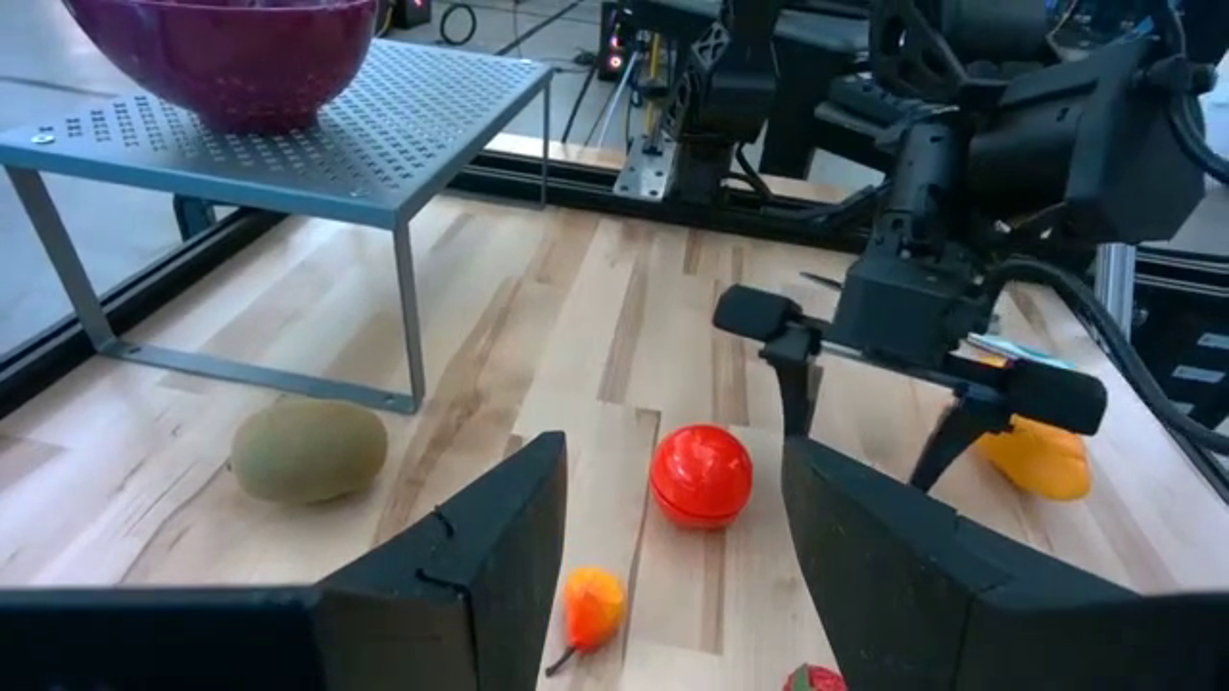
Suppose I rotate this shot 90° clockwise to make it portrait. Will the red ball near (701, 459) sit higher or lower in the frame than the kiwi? lower
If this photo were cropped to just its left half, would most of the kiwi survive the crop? yes
